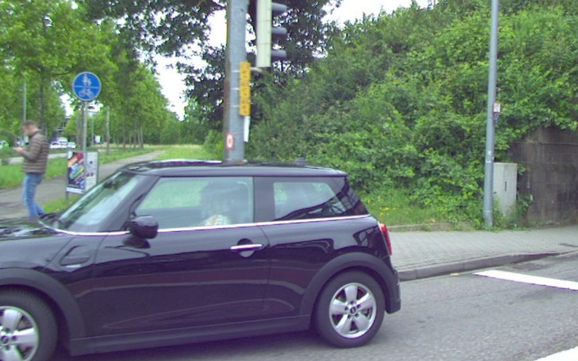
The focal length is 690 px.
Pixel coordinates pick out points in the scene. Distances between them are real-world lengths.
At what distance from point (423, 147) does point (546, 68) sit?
3.42 meters

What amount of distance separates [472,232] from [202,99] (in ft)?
50.1

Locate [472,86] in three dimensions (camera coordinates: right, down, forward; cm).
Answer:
(437, -215, 1609)

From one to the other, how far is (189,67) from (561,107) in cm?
1579

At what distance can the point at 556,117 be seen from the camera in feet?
48.2

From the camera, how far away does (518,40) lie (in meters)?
16.5

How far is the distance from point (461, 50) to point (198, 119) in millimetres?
11564

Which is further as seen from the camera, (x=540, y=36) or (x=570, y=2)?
(x=570, y=2)

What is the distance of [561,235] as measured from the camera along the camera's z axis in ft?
42.0

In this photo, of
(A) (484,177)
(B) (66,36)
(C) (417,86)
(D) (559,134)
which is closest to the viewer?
(A) (484,177)

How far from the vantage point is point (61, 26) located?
119 ft

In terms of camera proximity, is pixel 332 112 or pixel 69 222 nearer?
pixel 69 222

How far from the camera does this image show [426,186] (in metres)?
14.1

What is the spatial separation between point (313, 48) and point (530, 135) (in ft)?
34.3

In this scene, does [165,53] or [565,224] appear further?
[165,53]

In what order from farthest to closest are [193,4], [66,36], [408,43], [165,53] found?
[66,36]
[193,4]
[165,53]
[408,43]

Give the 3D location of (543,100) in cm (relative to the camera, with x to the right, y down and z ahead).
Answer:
(563, -170, 1492)

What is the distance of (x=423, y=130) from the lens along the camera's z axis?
15.5 m

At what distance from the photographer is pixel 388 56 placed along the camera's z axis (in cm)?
1929

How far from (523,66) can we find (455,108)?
189 cm

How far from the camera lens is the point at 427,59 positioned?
58.1 feet

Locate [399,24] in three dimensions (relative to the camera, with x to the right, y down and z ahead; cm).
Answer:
(334, -453, 2046)

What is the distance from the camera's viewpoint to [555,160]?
1520 cm
